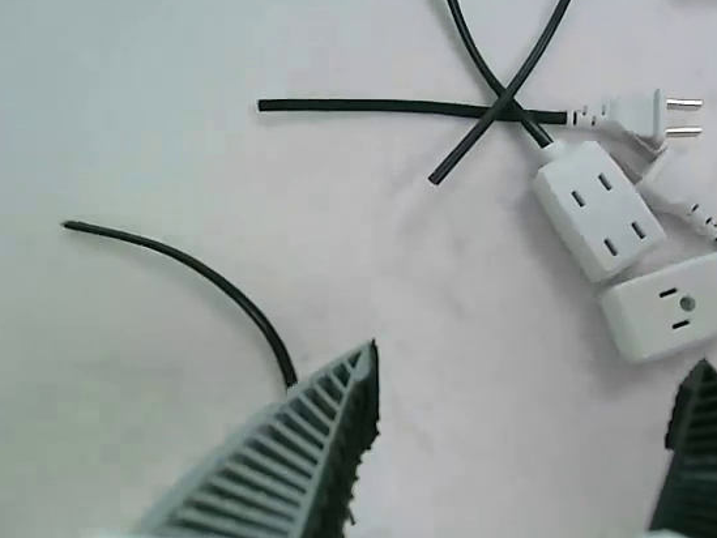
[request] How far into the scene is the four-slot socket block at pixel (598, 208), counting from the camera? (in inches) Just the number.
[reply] 8.6
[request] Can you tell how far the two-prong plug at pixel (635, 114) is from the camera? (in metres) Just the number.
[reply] 0.234
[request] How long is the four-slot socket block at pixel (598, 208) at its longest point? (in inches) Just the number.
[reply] 2.1
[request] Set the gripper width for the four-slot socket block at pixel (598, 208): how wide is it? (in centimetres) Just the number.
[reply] 3.3
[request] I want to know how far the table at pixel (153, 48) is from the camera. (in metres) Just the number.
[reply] 0.266
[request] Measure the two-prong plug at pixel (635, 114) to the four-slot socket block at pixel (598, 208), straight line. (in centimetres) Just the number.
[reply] 4.5
